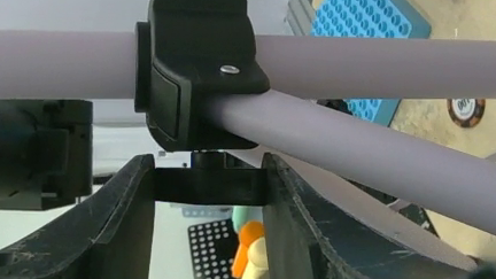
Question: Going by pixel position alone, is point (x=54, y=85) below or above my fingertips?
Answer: above

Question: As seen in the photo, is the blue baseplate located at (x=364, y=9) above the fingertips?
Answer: yes

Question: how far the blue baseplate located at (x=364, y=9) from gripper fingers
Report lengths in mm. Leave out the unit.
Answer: 394

